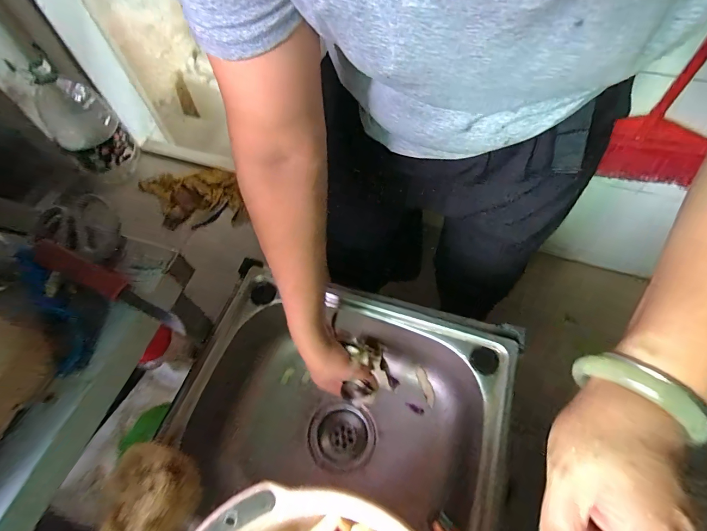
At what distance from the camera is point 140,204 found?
1644 millimetres

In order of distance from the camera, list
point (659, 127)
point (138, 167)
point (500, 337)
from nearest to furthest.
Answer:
point (500, 337), point (659, 127), point (138, 167)

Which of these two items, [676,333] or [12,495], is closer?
[676,333]

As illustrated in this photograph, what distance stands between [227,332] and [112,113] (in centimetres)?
141.0

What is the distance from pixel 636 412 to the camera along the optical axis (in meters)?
0.199

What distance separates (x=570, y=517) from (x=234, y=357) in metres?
0.474

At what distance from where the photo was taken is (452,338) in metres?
0.522

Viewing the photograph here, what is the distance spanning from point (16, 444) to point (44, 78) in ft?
4.602

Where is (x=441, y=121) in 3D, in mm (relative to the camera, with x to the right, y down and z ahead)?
(86, -140, 349)

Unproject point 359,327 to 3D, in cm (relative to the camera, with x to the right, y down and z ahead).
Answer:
(1.0, 11.2, 64.7)

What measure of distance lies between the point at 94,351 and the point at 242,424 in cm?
29.2

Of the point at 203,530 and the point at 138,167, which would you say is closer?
the point at 203,530

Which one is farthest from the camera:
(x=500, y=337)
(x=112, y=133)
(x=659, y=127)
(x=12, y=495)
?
(x=112, y=133)

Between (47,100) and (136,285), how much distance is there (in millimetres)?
1385

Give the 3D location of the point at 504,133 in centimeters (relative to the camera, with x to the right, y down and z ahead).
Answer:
(15.0, -13.0, 35.4)

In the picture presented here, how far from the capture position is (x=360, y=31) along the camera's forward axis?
20.7cm

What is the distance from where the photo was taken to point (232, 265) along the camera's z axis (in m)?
1.408

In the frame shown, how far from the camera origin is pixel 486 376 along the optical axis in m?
0.492

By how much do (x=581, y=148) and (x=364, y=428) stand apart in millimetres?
515

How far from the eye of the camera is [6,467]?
29.3 centimetres

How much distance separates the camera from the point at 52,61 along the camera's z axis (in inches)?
48.15

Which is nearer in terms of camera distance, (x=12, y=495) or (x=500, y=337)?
(x=12, y=495)

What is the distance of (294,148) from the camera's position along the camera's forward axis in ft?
1.119
